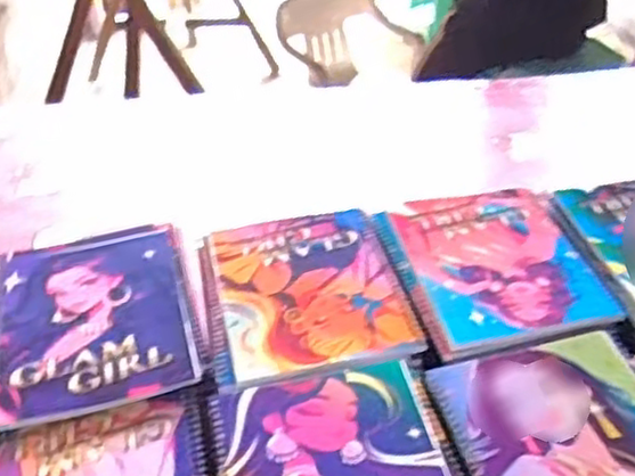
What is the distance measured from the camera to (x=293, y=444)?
544mm

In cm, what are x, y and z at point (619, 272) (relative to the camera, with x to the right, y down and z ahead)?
(25.5, 2.9, 66.5)

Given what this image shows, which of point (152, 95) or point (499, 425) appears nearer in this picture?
point (499, 425)

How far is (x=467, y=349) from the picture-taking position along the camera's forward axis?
0.620 m

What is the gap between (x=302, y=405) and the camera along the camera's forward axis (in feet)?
1.874

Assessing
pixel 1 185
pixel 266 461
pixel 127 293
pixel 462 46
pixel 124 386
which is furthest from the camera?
pixel 462 46

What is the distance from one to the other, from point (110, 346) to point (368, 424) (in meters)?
0.211

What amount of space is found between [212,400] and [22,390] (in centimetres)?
13.6

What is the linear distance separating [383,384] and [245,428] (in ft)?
0.341

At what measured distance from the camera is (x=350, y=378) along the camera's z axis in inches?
23.21

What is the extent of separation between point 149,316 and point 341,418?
0.610 ft

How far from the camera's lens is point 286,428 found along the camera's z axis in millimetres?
555

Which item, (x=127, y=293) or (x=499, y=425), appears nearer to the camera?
(x=499, y=425)

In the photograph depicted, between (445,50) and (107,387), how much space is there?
1.539 metres

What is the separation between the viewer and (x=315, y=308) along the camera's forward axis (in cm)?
65.5

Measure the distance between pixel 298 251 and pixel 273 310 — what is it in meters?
0.085

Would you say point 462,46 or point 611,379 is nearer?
point 611,379

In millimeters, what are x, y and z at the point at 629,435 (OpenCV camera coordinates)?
(214, 135, 538)

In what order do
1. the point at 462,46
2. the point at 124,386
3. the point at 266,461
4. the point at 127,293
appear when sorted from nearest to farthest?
the point at 266,461 < the point at 124,386 < the point at 127,293 < the point at 462,46

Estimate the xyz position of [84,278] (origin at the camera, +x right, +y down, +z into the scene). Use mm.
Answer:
(-197, 34, 689)

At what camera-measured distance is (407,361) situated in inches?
24.01

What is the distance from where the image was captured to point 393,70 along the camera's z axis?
8.209ft

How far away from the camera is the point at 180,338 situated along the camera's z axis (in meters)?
0.625
